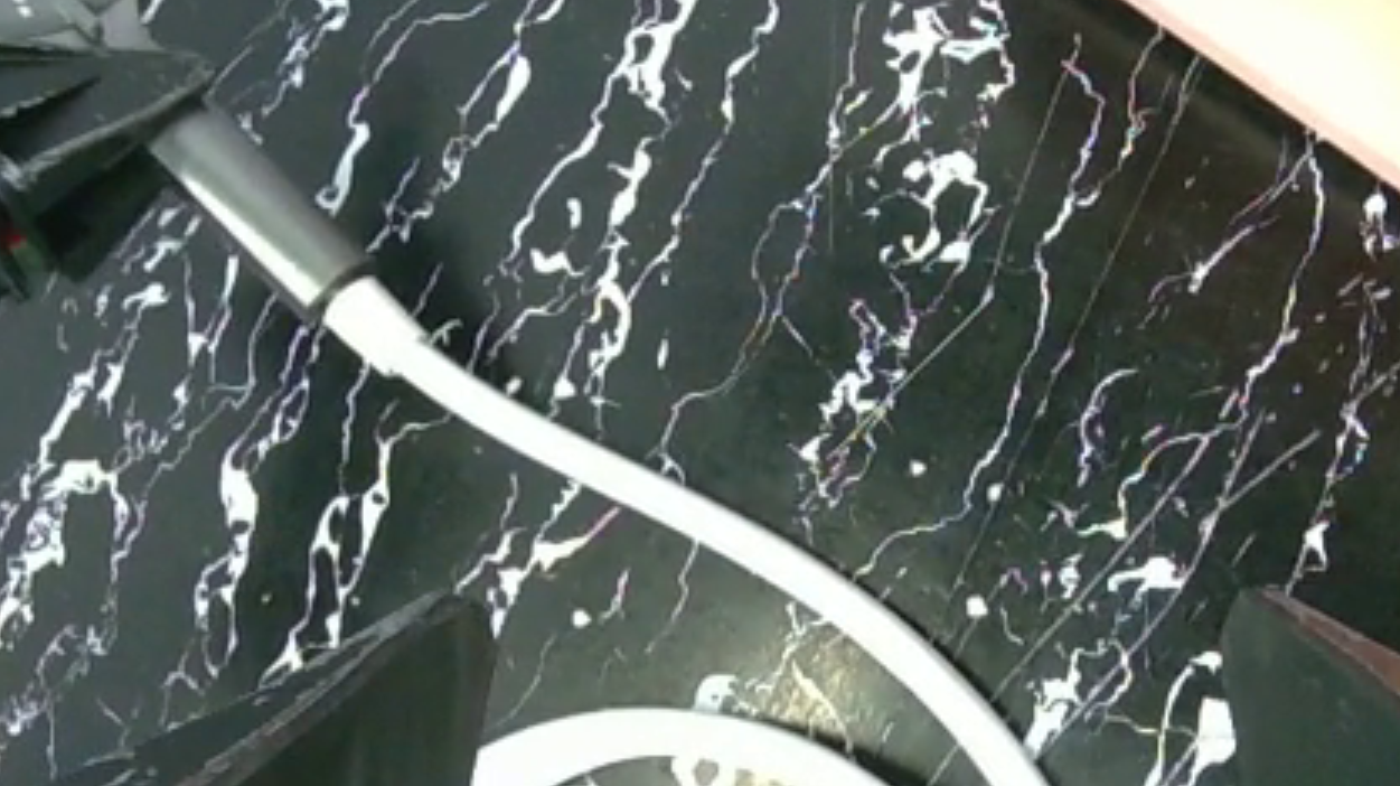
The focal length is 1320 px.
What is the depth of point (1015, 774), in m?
0.384
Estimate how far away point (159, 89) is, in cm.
44.0
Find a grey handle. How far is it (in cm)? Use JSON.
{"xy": [223, 169], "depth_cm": 44.4}
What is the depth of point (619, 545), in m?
0.448
